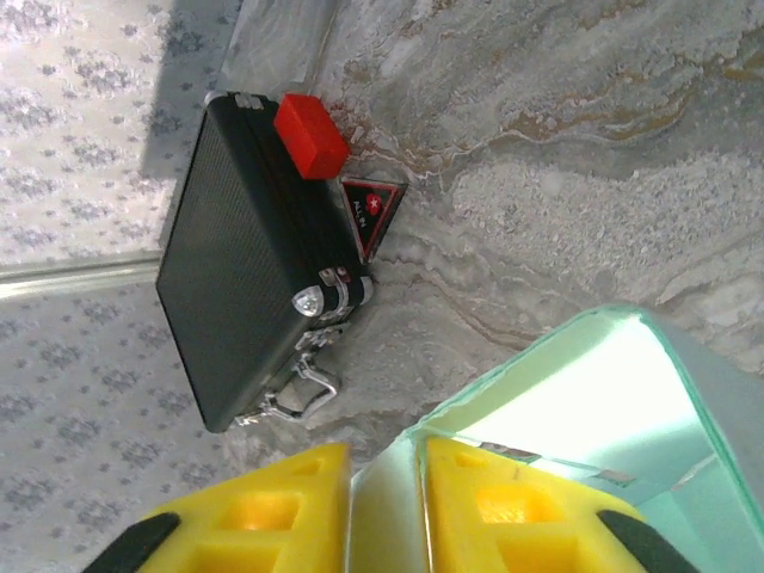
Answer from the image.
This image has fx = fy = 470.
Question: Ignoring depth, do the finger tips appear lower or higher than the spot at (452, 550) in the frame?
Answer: In the frame, the finger tips appear higher than the spot at (452, 550).

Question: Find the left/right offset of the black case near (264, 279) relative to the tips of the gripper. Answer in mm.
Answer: For the fingers to line up with the black case, the hand should shift 87 mm left.

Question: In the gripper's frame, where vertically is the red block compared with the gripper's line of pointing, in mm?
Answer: In the wrist camera image, the vertical offset of the red block from the gripper's pointing line is 18 mm up.

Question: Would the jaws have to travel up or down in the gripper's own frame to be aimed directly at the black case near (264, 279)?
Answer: For pointing at the black case near (264, 279), the required vertical shift in the tool frame is down.

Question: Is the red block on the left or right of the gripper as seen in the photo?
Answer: For alignment with the red block, the direction of travel is left.

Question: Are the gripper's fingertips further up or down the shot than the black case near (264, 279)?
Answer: The gripper's fingertips are further down in the shot.

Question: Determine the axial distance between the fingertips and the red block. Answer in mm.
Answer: The along-axis distance from the fingertips to the red block works out to 270 mm.

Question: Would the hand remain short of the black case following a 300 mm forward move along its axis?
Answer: no

